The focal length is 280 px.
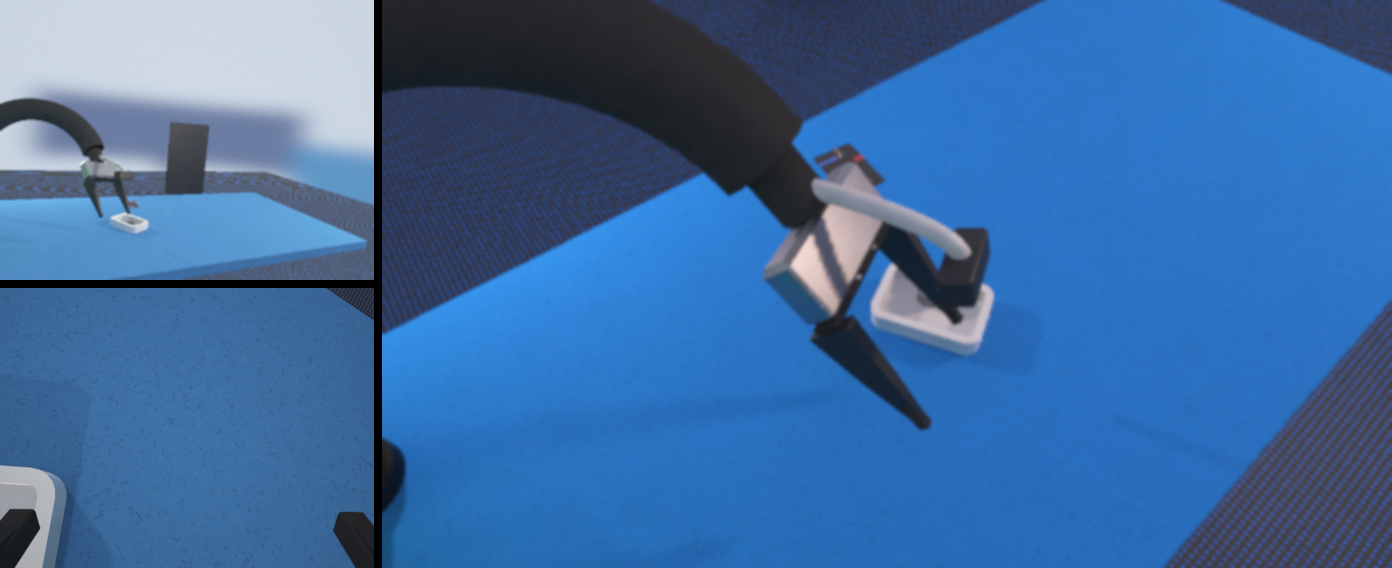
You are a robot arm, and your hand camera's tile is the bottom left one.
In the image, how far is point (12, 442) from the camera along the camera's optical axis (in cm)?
16.1

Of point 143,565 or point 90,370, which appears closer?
point 143,565

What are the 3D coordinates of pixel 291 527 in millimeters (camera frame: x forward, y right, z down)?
(172, 65, 61)

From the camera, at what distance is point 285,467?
0.181m

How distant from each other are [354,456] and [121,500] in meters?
0.157

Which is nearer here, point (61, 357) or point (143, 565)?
point (143, 565)

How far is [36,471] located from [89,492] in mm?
32

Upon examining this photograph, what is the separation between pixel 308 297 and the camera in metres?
0.221

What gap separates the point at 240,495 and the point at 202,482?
0.082 ft

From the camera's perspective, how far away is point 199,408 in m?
0.183

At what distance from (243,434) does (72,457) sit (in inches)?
4.17

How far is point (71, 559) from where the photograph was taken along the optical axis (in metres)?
0.150

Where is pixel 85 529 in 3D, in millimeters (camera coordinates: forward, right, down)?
(155, -56, 56)

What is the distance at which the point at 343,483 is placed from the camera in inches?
7.26

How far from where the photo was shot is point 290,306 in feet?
0.708

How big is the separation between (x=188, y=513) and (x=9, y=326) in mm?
161

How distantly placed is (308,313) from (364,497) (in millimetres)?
142

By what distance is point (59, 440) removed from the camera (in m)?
0.165

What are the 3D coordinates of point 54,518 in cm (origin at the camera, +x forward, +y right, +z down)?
(14.0, -6.5, 4.5)

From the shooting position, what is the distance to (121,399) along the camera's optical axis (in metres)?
0.177
